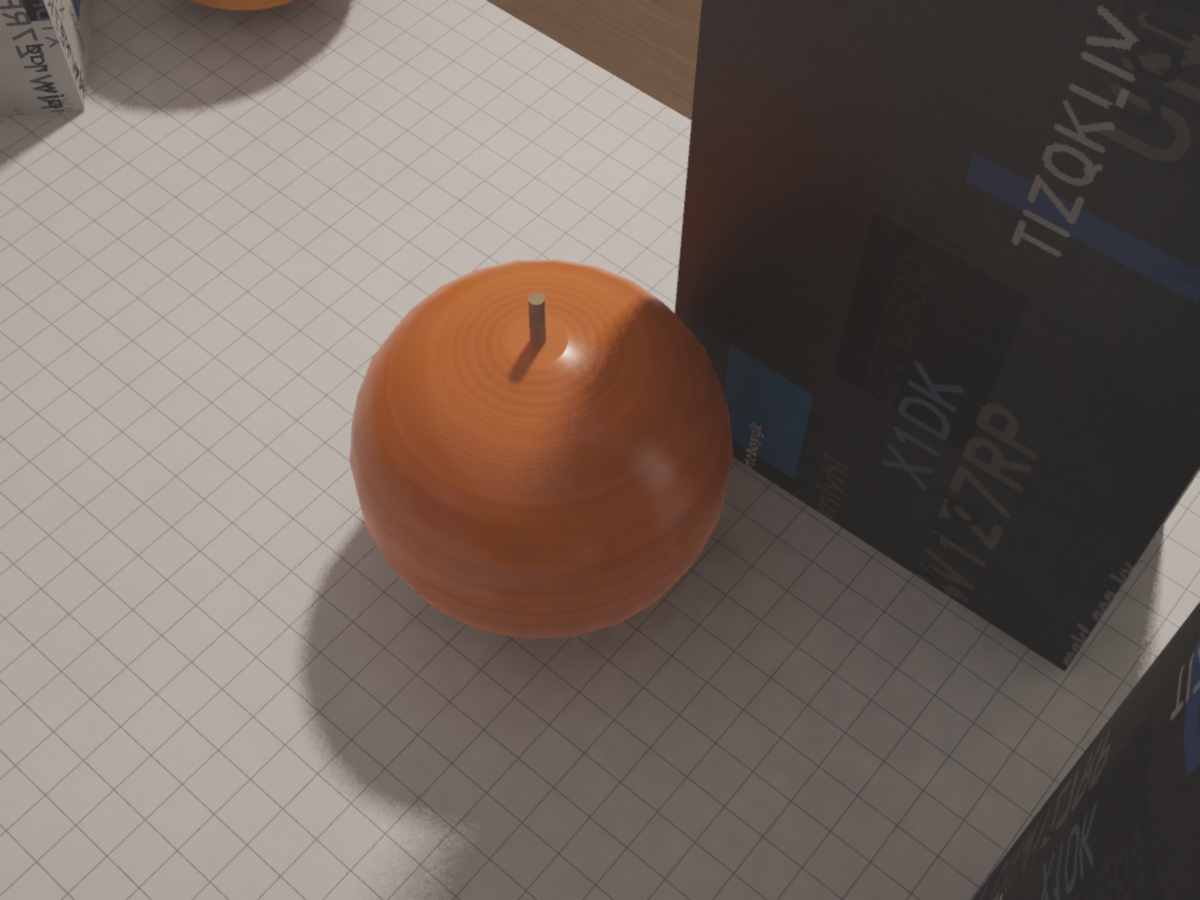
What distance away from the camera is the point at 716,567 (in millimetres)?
268

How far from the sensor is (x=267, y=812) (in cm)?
24.1

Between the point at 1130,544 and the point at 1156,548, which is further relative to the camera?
the point at 1156,548

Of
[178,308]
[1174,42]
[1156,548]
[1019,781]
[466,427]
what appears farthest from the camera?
[178,308]

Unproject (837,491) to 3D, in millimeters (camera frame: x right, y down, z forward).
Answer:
(44, 8, 265)

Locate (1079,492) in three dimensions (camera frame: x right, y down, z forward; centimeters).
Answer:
(7.4, 0.7, 22.1)

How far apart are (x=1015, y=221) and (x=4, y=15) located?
0.23 meters

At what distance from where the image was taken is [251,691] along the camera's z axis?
25.3 cm

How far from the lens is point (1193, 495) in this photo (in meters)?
0.28

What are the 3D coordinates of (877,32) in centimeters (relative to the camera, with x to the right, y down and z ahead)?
(3.6, -5.4, 18.6)

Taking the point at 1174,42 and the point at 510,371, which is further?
the point at 510,371

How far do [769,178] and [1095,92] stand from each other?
5.8 cm

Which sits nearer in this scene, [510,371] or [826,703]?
[510,371]

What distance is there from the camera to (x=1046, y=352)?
20.5 centimetres

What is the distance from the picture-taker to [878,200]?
207 mm

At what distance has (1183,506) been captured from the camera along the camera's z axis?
27.7cm

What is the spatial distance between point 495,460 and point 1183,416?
97 millimetres

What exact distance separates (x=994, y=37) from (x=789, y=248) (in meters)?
0.06

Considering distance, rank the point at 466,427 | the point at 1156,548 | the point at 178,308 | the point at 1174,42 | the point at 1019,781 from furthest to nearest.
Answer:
the point at 178,308 > the point at 1156,548 > the point at 1019,781 > the point at 466,427 > the point at 1174,42

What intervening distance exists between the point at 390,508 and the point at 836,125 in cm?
8.9

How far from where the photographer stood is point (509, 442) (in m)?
0.22

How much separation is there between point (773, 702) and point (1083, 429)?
0.07 meters

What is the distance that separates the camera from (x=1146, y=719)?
0.12m
